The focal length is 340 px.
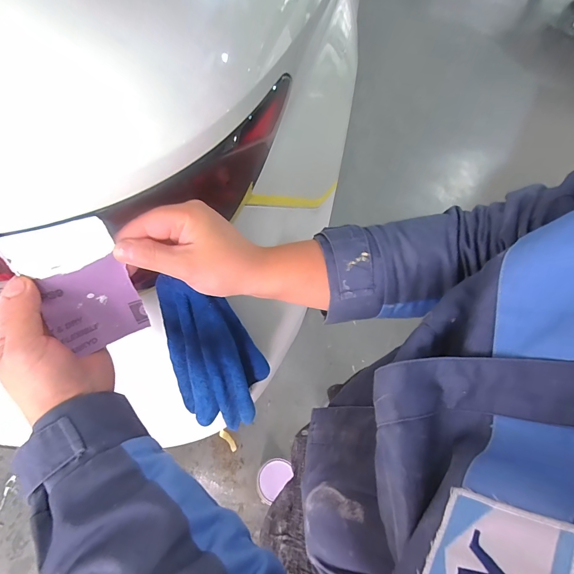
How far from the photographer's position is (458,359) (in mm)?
220

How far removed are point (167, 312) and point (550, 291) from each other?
0.31 m

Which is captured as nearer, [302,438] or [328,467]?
[328,467]

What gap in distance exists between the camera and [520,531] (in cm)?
14.9

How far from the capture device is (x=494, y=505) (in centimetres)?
16.6

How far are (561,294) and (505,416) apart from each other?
0.08m

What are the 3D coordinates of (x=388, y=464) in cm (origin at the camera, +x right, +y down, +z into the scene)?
(6.3, 11.1, 20.7)

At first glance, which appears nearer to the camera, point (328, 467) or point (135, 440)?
point (135, 440)

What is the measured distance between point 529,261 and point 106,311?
1.049 feet

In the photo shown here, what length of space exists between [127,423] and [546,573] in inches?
10.47

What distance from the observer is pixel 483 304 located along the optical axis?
0.736ft

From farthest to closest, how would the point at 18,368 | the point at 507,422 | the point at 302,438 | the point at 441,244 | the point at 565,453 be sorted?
the point at 302,438, the point at 441,244, the point at 18,368, the point at 507,422, the point at 565,453

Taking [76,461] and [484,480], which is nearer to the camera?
[484,480]

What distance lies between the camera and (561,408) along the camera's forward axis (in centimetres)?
18.5

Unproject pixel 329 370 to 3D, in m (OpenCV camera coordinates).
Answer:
(0.162, 0.325, 1.293)

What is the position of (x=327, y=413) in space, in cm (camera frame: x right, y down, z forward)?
(4.3, 13.7, 35.8)

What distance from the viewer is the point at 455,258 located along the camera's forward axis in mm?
311

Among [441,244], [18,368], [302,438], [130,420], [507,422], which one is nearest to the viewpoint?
[507,422]

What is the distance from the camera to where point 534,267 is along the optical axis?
206 mm

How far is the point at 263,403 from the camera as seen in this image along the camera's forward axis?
1.21 m

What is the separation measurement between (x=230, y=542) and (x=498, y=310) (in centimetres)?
23.3

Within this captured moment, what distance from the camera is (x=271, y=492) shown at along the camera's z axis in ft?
3.29

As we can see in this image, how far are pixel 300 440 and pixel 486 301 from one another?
14.23 inches
